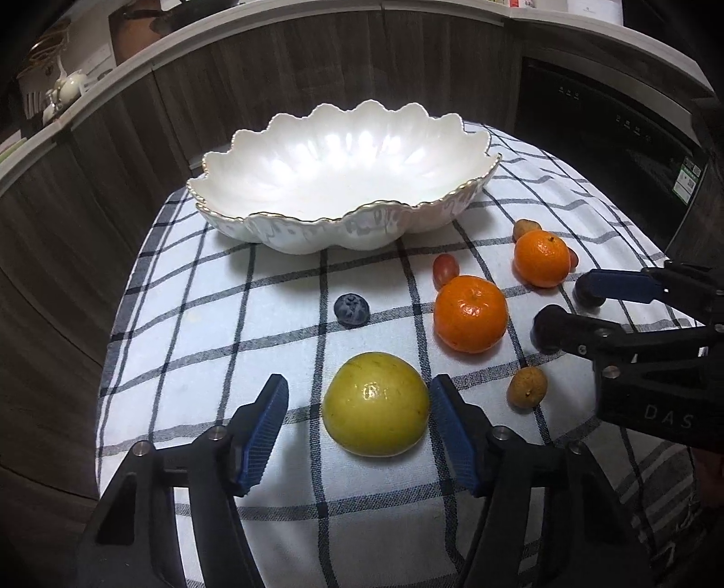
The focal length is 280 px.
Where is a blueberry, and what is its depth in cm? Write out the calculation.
Pixel: (352, 309)
Edges: (334, 314), (369, 306)
Size in the image = √((369 - 334)² + (314 - 306)²) = 36 px
Real size ≈ 2.2 cm
Distance from the camera = focal length × real size / size in the image = 280 × 2.2 / 36 = 17.1 cm
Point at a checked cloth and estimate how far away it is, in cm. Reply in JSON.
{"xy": [217, 343], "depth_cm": 17.7}
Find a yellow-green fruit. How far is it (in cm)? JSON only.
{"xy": [375, 403], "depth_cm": 9.9}
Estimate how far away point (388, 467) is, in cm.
12.2
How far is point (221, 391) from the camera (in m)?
0.155
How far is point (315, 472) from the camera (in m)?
0.123
